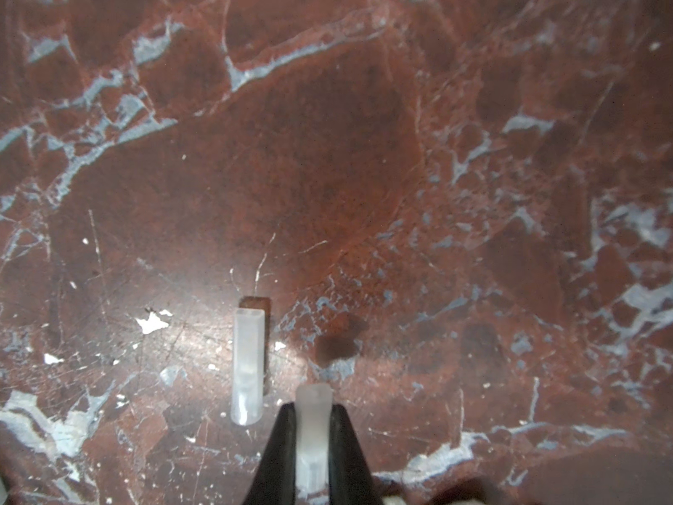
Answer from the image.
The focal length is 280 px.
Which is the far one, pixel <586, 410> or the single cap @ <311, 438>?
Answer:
pixel <586, 410>
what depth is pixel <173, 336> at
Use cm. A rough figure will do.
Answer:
11 cm
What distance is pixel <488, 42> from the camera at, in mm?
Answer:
90 mm
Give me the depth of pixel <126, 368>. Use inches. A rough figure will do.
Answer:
4 in
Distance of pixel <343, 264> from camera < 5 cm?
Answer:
no
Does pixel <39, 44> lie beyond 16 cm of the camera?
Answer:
no
